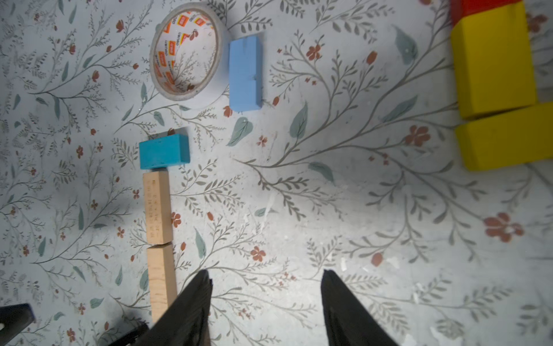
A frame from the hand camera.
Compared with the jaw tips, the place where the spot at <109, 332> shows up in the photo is lower.
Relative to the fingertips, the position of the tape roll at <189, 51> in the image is higher.
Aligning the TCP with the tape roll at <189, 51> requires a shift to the left.
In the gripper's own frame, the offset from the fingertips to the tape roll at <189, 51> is 9.4 cm to the left, 10.2 cm up and 19.5 cm forward.
